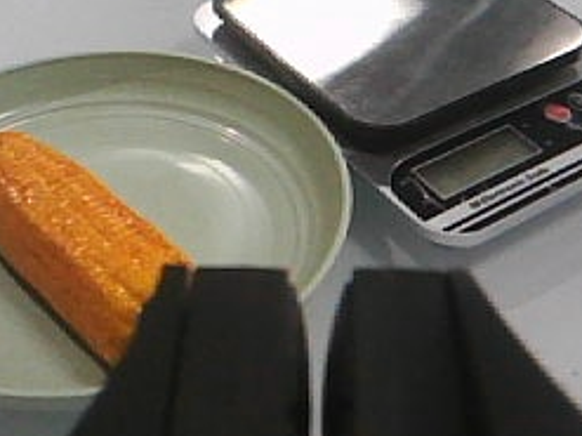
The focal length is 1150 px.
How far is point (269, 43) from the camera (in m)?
0.514
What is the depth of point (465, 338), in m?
0.098
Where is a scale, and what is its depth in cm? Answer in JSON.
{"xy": [448, 78], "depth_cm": 49.7}
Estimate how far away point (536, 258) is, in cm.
46.1
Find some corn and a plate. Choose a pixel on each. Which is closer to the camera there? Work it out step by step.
Corn: at (57, 225), depth ~ 40.7 cm
Plate: at (199, 142), depth ~ 50.1 cm
Depths: 40.7 < 50.1
Closer: corn
